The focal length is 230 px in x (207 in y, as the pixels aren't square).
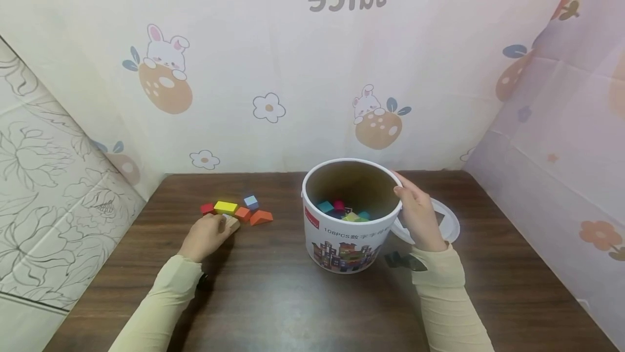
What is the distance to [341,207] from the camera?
561 mm

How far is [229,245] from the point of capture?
553 mm

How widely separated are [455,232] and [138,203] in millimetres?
855

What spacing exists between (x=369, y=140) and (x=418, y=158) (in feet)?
0.570

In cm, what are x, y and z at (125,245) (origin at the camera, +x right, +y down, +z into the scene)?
(-44.2, 18.8, 56.4)

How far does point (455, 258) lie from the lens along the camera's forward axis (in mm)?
346

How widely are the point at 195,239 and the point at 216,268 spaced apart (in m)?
0.117

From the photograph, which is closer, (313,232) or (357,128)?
(313,232)

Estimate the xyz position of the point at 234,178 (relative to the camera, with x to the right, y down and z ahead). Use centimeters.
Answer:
(-22.7, 0.6, 73.3)

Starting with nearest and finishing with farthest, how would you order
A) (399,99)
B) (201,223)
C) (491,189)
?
(201,223) → (399,99) → (491,189)

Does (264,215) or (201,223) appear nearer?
(201,223)

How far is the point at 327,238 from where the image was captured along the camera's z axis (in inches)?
15.90

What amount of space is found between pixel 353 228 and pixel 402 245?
0.246 m

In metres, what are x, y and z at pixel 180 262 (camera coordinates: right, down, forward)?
(-0.218, 0.167, 0.400)

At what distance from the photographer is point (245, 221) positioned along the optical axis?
1.946 ft

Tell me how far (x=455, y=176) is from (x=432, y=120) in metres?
0.253

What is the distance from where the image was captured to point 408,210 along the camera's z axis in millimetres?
361

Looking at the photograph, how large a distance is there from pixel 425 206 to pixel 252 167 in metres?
0.542

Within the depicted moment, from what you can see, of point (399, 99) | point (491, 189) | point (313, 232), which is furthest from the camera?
point (491, 189)

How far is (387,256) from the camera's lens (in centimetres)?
41.5

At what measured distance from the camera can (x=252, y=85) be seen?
25.66 inches

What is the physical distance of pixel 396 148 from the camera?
682mm

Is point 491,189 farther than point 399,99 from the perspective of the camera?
Yes
